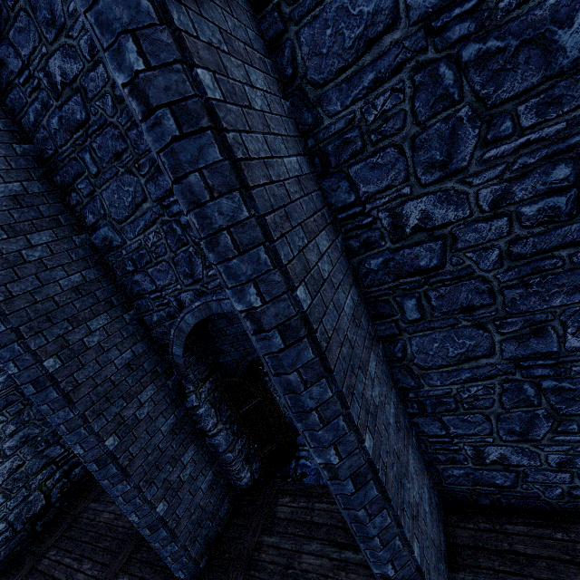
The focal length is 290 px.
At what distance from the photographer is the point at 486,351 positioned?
11.1 ft

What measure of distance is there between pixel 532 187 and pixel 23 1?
622 cm

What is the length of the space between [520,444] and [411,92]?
4.37m

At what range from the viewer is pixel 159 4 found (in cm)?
163

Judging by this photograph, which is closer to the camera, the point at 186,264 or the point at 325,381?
the point at 325,381

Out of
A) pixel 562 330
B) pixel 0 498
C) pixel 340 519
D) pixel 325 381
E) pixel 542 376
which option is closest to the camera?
pixel 325 381

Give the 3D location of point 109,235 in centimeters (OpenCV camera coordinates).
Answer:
(-299, -91, 479)

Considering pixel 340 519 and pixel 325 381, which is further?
pixel 340 519

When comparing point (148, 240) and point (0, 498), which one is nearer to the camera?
point (148, 240)

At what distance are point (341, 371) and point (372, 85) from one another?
8.67ft

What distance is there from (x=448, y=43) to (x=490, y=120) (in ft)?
2.39

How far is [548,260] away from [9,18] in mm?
7050

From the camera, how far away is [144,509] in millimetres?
4723

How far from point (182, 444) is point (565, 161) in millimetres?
6687

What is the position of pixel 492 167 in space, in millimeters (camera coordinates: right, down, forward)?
(1865, -1131, 2670)

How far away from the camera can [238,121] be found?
1.99 m

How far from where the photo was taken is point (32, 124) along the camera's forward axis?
4.39 m

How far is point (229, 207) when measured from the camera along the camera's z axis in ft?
6.04

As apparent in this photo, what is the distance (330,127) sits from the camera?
2994mm

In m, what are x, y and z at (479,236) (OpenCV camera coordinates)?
(1.92, -0.54, 2.94)

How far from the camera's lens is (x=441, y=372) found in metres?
3.71

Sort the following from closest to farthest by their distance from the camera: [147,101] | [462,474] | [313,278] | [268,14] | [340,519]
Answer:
[147,101] → [313,278] → [268,14] → [462,474] → [340,519]

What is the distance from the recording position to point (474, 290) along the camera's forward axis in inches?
125
